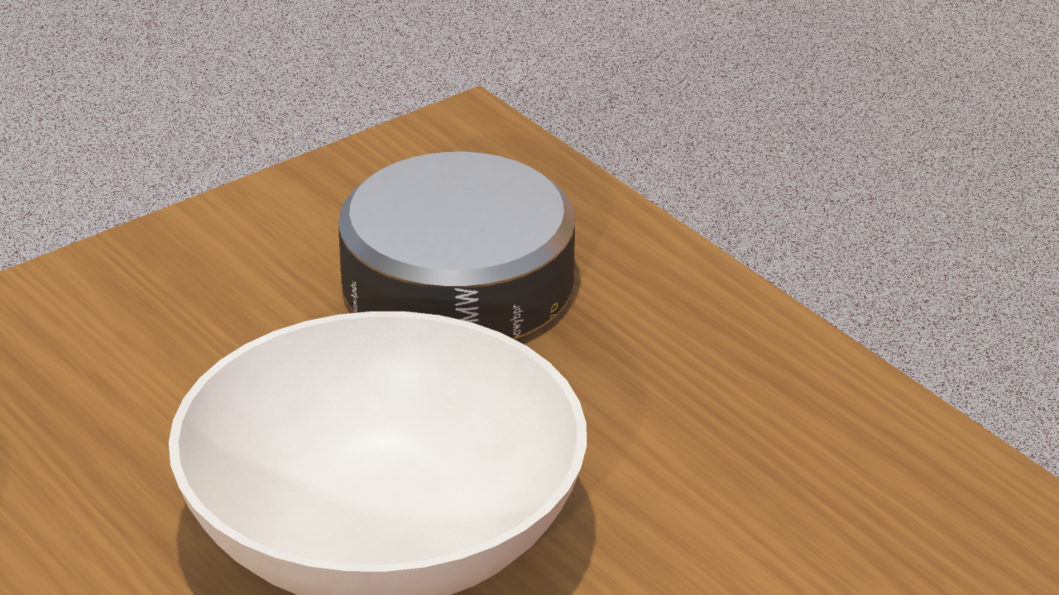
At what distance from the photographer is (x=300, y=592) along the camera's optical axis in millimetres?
776

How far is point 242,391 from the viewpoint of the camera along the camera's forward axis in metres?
0.844

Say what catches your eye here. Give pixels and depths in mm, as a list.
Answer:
- bowl (378,454): 859 mm

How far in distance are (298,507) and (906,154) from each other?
1407 millimetres

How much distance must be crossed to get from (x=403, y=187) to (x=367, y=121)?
1.287 m

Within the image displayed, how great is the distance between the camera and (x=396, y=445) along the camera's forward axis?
2.821ft

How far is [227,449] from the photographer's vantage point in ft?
2.738

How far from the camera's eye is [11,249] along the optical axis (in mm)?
2055

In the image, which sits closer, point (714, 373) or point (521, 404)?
point (521, 404)

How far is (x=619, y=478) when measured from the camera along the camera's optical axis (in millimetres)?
857

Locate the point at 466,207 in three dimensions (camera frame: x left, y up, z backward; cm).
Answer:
(2.3, 3.2, -92.6)

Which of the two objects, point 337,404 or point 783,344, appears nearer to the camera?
point 337,404

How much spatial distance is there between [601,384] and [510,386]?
58mm

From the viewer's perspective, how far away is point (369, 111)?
2.229 metres

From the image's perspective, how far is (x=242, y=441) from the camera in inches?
33.11

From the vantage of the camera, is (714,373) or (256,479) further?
(714,373)

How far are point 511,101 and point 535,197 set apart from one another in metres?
1.319

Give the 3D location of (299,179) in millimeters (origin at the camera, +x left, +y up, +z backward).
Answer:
(89, 46, -1005)
